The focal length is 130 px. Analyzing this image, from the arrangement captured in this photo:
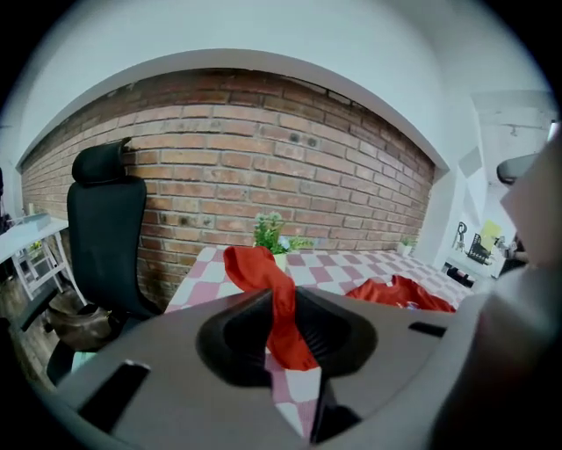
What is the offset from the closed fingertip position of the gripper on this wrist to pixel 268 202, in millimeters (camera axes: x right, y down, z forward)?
(-57, -136, 384)

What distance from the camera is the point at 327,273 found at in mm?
428

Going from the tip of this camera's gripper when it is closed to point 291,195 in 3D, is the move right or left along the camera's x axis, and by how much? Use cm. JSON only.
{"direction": "right", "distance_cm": 3.0}

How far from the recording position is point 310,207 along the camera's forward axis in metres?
0.53

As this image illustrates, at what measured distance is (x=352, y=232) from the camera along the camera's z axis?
24.08 inches

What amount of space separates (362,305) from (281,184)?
466 mm

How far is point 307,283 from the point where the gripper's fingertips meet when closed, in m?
0.29

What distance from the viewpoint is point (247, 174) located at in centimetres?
45.1

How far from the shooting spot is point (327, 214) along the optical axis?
1.824 ft

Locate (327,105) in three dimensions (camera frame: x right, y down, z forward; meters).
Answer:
(0.189, -0.485, 0.414)

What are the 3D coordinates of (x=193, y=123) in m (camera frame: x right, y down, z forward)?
(-0.314, -0.362, 0.356)

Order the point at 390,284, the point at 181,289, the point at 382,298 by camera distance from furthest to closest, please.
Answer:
the point at 390,284, the point at 382,298, the point at 181,289

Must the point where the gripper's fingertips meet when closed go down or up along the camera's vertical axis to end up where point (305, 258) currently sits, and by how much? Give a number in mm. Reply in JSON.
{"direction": "down", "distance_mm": 82}

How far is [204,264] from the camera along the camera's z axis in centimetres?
36.8

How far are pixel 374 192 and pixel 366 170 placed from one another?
125 mm

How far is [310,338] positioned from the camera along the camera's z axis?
7.7cm

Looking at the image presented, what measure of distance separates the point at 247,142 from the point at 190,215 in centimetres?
34.1

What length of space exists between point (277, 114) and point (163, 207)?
55.6 cm

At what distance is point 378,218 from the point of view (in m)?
0.62

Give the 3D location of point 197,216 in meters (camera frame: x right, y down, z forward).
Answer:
(-0.320, -0.030, 0.456)

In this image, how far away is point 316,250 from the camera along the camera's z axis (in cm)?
59.8

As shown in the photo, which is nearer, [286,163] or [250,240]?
[286,163]

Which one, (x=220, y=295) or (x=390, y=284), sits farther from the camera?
(x=390, y=284)

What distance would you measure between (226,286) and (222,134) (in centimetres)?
48.6

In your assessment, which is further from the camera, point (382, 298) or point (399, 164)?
point (399, 164)

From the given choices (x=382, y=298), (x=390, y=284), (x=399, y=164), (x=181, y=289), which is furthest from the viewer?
(x=399, y=164)

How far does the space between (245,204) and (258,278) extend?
40.3 cm
